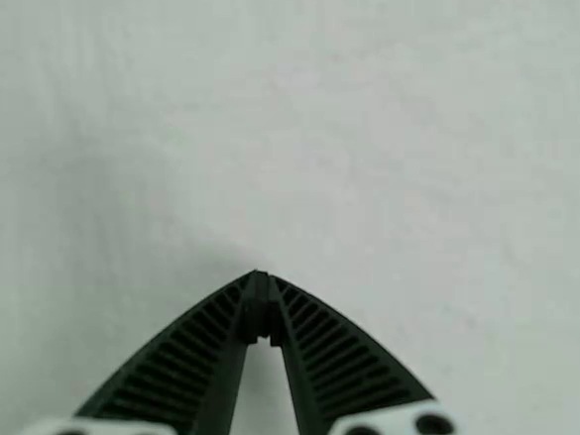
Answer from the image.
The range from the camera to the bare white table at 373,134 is 0.147 metres.
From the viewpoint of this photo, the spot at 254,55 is 0.162 metres away.
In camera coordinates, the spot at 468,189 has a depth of 0.137 metres.
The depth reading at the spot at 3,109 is 0.190 metres.
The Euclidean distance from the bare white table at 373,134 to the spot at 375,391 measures 0.087 metres.
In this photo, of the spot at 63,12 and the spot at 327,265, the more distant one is the spot at 63,12.
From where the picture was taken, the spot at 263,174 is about 0.156 metres away.
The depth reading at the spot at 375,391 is 0.085 metres.
